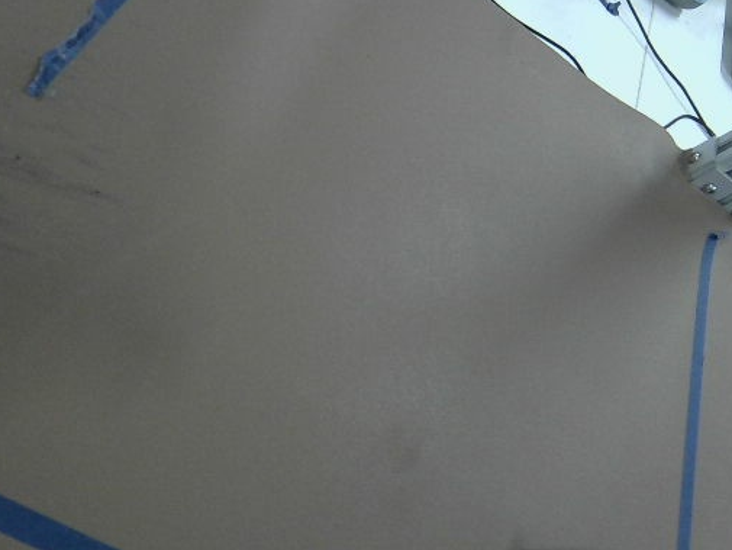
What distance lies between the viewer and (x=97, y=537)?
238 millimetres

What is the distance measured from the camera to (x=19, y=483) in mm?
232

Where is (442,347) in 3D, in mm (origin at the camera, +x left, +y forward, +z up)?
(-38, 339, -36)

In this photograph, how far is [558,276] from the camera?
397 millimetres

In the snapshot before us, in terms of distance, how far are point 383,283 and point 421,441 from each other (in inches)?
3.04

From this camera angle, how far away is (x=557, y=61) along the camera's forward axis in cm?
47.3

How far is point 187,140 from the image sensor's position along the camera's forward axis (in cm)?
30.8

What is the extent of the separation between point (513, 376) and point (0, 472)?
0.237 m

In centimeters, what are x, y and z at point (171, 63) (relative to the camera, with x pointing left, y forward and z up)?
(9.3, 31.8, 10.1)

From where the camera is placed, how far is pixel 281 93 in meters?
0.344

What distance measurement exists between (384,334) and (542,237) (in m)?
0.134

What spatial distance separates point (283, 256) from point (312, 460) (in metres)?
0.092

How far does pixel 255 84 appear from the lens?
33.8cm

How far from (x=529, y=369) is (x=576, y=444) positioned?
45mm

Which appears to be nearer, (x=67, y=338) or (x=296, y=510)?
(x=67, y=338)

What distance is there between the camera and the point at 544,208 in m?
0.412

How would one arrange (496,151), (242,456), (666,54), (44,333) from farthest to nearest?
1. (666,54)
2. (496,151)
3. (242,456)
4. (44,333)

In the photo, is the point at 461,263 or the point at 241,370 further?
the point at 461,263

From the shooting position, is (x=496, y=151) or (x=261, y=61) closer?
(x=261, y=61)

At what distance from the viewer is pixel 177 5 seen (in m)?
0.331

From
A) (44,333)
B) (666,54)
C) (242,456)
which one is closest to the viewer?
(44,333)

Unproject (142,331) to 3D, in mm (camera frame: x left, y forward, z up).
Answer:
(89, 269, -23)

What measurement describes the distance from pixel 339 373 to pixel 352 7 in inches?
8.62
